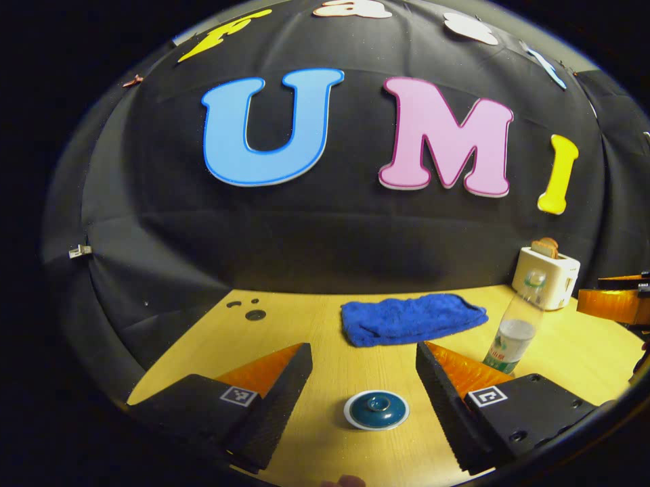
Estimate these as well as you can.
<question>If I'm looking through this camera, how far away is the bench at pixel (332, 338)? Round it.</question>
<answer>0.42 meters.</answer>
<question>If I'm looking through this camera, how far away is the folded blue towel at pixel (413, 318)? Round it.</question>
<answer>0.42 meters.</answer>
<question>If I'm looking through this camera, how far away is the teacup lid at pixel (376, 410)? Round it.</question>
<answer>0.18 meters.</answer>
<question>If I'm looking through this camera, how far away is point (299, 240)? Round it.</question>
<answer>0.51 meters.</answer>
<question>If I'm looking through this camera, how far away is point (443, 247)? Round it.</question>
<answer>0.48 meters.</answer>
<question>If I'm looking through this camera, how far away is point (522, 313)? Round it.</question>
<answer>0.17 meters.</answer>
